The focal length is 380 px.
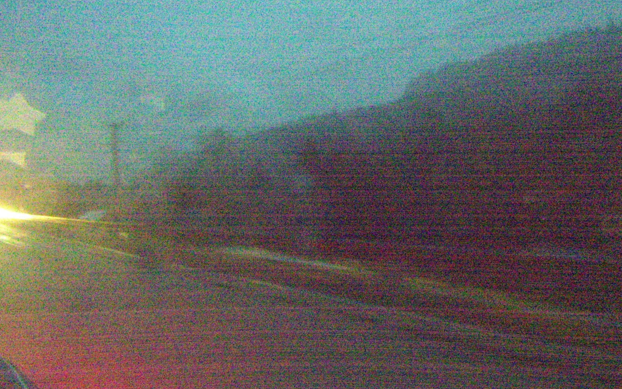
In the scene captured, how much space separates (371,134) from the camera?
2472 centimetres

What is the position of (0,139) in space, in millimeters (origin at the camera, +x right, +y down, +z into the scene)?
(-2734, -470, 3493)

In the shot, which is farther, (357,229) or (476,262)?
(357,229)

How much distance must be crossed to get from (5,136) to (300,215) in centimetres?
2259

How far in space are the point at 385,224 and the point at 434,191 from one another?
312 centimetres

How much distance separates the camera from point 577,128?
15425mm

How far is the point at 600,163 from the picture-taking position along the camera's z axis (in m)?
14.5

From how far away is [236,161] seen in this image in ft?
233

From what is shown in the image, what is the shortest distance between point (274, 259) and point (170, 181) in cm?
2305

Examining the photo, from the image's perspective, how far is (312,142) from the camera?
6672 cm

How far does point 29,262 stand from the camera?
975cm

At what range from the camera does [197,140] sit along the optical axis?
7079 centimetres

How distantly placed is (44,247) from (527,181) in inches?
731

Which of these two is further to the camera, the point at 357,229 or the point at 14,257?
the point at 357,229

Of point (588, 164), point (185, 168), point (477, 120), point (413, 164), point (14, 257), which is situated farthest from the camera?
point (185, 168)

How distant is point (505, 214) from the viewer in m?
16.1

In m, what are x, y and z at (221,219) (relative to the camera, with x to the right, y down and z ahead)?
(-7.99, 2.13, 34.76)

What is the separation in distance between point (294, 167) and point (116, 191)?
4410 cm

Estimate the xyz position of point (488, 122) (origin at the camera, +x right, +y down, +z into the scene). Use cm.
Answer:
(781, -308, 1648)

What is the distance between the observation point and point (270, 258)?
23.4 m

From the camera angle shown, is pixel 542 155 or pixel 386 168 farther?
pixel 386 168

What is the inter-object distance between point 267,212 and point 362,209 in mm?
8829

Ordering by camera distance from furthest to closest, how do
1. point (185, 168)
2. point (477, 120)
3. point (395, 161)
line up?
point (185, 168), point (395, 161), point (477, 120)
